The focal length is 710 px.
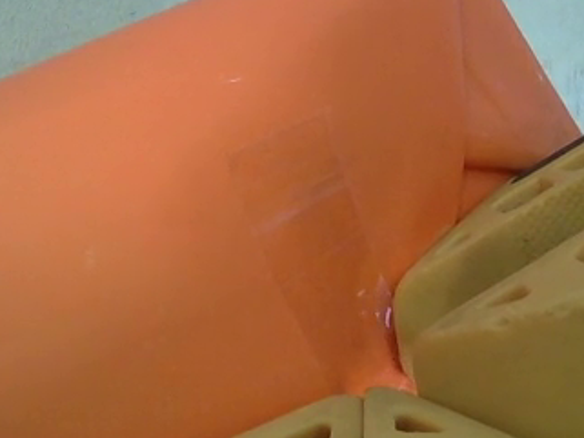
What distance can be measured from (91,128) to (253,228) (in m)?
0.02

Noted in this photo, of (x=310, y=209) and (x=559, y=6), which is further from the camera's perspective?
(x=559, y=6)

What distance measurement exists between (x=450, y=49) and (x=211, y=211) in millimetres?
55

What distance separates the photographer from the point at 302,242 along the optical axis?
0.319 feet

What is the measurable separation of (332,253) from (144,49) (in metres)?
0.04

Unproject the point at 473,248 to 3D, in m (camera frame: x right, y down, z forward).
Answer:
(0.027, 0.004, 0.103)

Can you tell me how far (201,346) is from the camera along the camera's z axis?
0.09 meters

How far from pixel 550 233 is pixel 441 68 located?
0.03 metres

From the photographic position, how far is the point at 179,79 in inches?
3.63

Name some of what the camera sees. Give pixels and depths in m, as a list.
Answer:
- orange paper (55,244): 0.080 m

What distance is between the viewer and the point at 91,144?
8.4 cm

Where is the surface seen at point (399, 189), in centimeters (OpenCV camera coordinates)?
(1.7, -0.5, 10.9)

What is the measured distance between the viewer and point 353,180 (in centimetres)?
10.4

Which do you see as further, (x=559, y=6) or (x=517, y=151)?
(x=559, y=6)

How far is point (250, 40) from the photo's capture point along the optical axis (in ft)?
0.33

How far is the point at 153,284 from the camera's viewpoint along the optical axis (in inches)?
3.32

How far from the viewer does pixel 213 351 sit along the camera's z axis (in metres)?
0.09

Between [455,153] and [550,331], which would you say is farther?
[455,153]
